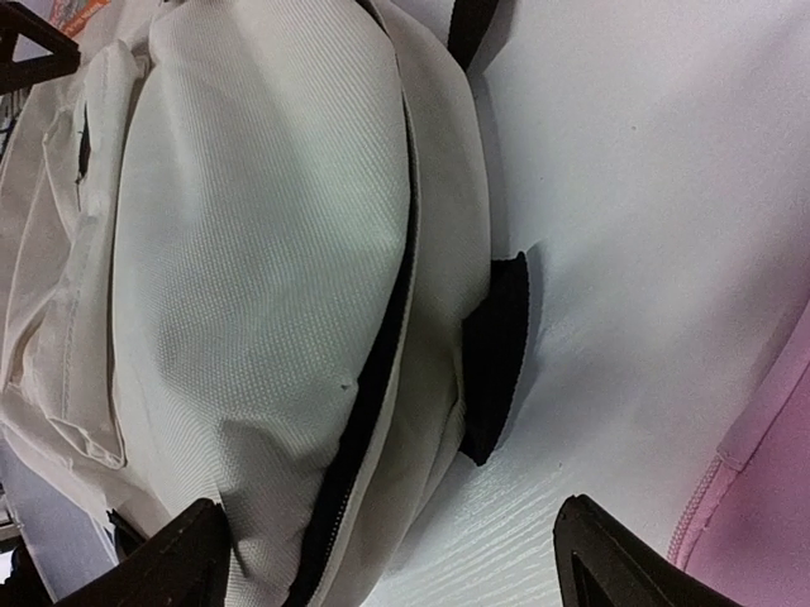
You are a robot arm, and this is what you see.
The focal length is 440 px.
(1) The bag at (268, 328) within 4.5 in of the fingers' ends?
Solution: yes
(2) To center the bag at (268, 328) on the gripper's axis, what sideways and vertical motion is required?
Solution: left: 1.2 in / up: 1.6 in
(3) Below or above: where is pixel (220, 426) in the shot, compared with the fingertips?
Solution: above
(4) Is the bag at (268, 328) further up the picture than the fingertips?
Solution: yes
